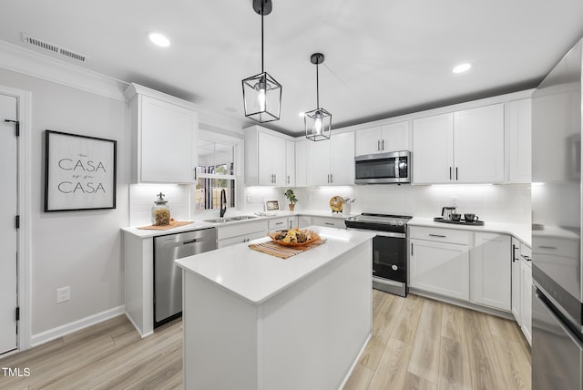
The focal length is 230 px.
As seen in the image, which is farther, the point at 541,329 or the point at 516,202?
the point at 516,202

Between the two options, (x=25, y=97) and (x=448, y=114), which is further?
(x=448, y=114)

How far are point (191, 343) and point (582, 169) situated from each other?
1.88 metres

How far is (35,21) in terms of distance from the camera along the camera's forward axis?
1623 millimetres

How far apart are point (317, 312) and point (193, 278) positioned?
726 millimetres

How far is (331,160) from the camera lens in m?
4.09

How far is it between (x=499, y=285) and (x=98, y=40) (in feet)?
14.3

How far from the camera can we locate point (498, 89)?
2.69 m

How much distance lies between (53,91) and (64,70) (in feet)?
0.72

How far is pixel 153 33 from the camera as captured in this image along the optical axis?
5.72 feet

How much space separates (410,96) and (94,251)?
396 centimetres

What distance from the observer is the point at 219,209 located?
370cm

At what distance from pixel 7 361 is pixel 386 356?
3043 mm

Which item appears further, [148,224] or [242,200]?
[242,200]

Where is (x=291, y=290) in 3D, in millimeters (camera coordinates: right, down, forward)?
(2, 467, 1144)

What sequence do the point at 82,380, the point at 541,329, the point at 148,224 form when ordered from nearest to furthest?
1. the point at 541,329
2. the point at 82,380
3. the point at 148,224

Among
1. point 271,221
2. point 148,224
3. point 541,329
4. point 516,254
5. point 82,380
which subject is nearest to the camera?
point 541,329

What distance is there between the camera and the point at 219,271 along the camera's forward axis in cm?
120

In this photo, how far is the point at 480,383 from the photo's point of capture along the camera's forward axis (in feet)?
5.39

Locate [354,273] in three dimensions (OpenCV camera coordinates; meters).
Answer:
(0.50, 0.63, 1.85)

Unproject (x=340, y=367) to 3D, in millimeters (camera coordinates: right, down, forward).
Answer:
(332, 1177, 1589)

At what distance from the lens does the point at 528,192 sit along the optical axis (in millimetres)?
2734

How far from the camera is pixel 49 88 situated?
6.92 feet
